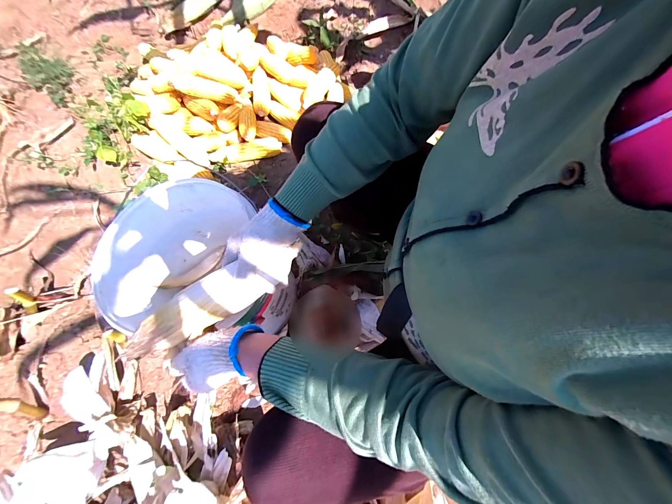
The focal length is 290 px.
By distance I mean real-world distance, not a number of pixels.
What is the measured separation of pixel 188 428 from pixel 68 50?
166.0cm

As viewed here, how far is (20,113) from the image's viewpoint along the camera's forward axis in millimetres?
1046

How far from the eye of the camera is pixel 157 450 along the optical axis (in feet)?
2.048

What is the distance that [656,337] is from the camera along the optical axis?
10.8 centimetres

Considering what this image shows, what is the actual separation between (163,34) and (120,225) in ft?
3.713

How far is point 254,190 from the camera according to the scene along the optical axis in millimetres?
870

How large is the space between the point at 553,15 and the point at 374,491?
0.428 meters

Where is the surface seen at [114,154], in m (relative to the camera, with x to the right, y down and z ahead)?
(-0.681, -0.298, 0.885)

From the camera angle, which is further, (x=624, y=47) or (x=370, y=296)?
(x=370, y=296)

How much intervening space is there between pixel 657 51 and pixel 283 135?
0.843m

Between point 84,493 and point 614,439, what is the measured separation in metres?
0.936

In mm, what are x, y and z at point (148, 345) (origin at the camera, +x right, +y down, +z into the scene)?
(-238, 119, 367)

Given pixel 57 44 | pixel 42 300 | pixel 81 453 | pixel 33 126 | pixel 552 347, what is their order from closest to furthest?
pixel 552 347 → pixel 81 453 → pixel 42 300 → pixel 33 126 → pixel 57 44

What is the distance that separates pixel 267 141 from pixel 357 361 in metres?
0.753

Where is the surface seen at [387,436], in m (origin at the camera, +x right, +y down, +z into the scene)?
(0.045, 0.162, 0.252)

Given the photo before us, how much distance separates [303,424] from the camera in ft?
1.007

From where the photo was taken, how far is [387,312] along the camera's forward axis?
0.350 metres

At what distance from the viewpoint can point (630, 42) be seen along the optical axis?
0.145 m

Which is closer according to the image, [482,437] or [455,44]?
[482,437]

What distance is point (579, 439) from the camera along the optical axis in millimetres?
142

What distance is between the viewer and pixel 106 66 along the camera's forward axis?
48.95 inches

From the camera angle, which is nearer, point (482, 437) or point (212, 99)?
point (482, 437)

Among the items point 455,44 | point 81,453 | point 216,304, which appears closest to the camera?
point 455,44
